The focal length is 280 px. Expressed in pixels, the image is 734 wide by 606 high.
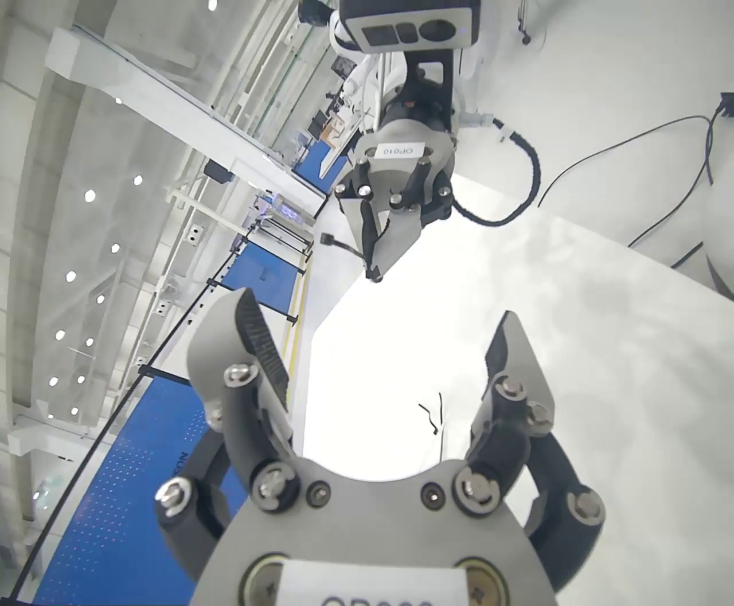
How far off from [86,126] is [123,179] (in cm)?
100.6

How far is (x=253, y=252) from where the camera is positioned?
13.056 ft

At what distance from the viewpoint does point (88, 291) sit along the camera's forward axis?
4542mm

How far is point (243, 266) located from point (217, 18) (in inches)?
155.65

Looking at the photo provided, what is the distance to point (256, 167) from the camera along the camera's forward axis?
444.6 cm

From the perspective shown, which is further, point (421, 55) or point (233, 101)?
point (233, 101)

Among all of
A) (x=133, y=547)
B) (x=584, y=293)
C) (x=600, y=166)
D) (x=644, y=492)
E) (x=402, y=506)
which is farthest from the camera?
(x=133, y=547)

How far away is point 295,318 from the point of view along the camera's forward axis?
347.5 centimetres

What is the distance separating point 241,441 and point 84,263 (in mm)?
6389

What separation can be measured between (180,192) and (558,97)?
18.205ft

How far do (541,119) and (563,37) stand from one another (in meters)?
0.740

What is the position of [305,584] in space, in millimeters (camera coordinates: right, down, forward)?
(-12, 50, 46)

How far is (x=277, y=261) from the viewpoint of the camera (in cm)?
423.8

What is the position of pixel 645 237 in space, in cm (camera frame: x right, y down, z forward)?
(89.0, -21.4, 84.4)

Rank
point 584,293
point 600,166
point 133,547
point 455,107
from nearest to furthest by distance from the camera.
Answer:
point 455,107 < point 584,293 < point 600,166 < point 133,547

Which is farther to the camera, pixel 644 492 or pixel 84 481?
pixel 84 481

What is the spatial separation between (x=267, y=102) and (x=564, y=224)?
6.040m

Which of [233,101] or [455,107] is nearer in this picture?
[455,107]

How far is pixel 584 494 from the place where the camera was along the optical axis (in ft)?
0.214

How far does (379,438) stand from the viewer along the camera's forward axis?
38.6 cm

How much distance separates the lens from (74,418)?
428.2cm

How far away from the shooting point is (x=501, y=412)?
0.079 meters

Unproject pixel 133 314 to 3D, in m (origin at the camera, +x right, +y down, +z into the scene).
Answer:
(-4.502, 0.204, 4.941)
